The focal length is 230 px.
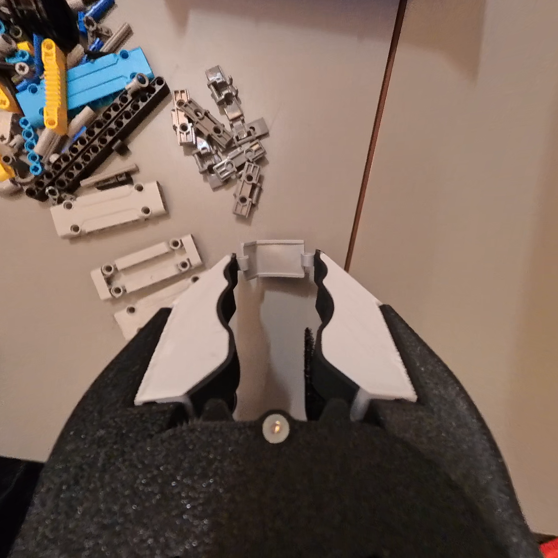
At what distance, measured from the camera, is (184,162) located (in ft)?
0.556

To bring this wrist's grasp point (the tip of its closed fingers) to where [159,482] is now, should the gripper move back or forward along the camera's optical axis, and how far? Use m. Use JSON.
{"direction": "back", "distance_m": 0.109}

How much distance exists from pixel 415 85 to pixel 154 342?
245mm

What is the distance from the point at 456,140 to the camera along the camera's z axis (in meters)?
0.181

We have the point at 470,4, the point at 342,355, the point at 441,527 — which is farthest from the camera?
the point at 470,4

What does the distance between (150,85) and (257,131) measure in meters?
0.077

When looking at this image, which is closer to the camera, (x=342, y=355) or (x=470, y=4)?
(x=342, y=355)

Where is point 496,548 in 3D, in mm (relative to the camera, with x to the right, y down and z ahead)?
(34, 43, 37)

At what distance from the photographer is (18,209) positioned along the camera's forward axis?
0.163 meters

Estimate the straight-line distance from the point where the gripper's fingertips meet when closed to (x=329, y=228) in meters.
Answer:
0.051

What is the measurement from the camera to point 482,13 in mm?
181

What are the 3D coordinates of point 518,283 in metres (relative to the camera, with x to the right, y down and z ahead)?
(0.189, 0.004, 0.185)

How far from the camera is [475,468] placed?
49 mm

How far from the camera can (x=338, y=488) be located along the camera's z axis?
0.043 meters

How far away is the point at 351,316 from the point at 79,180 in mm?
198

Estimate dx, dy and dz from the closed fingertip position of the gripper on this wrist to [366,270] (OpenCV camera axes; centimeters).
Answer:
(6.8, 0.9, 2.6)

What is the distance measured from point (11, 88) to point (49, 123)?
4.5 centimetres

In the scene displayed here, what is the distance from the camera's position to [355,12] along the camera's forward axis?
17.5cm

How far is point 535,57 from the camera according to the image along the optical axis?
0.183 meters

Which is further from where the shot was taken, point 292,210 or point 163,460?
point 292,210

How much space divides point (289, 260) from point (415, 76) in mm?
175

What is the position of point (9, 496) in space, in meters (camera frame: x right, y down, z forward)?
(-0.282, 0.227, 0.245)

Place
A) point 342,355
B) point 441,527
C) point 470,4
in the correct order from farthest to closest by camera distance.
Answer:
point 470,4 > point 342,355 > point 441,527

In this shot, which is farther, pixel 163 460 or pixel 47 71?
pixel 47 71

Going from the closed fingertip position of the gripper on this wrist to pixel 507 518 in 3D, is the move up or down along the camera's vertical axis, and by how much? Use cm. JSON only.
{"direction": "down", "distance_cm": 5.9}

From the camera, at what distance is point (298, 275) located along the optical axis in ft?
0.495

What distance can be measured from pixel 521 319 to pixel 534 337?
0.73 inches
